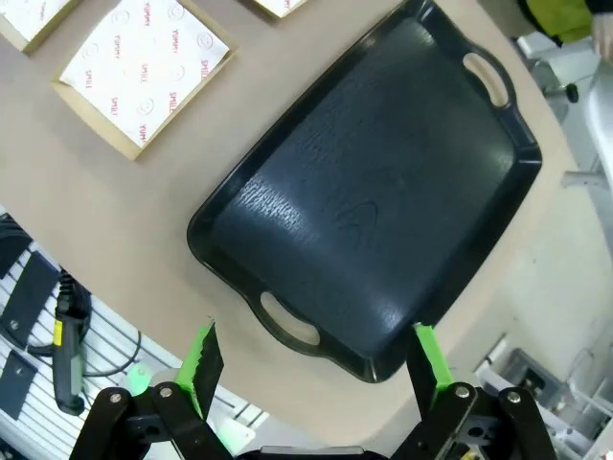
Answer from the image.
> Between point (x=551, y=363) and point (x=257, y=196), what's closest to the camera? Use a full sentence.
For point (x=551, y=363) versus point (x=257, y=196), closer to the camera is point (x=257, y=196).
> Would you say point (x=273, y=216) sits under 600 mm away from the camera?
Yes
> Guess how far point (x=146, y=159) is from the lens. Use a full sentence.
Relative to the camera, point (x=146, y=159) sits at a depth of 307 mm.
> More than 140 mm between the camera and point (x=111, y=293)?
Yes
